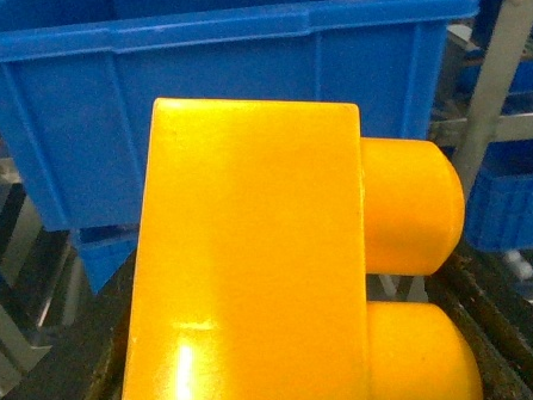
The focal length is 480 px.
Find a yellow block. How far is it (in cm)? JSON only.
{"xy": [249, 260], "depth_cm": 7.0}
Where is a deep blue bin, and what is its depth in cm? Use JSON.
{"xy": [212, 60], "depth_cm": 30.1}
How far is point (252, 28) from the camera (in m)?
0.28
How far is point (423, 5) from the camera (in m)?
0.29
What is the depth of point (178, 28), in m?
0.28
